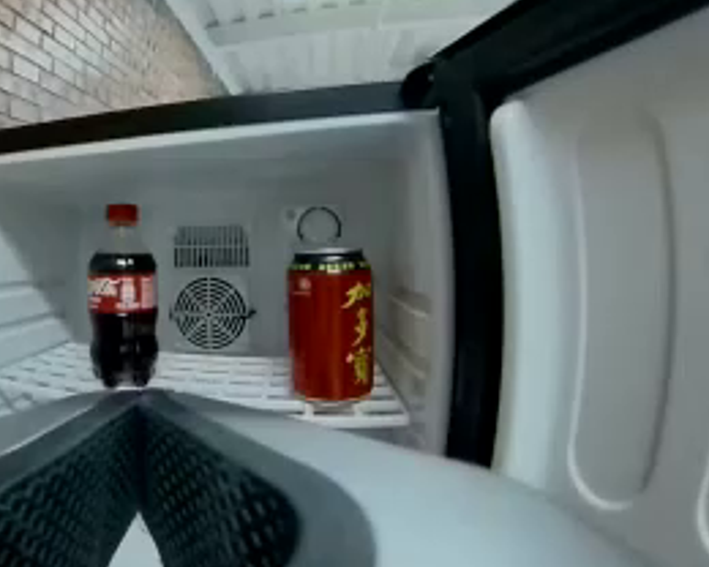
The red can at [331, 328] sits 31.3 cm from the camera.
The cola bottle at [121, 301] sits 29.6 cm from the camera.
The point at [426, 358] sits 28.3 cm from the camera.
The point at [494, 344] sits 20.4 cm from the camera.
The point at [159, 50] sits 155.6 cm from the camera.
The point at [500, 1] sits 284.5 cm from the camera.
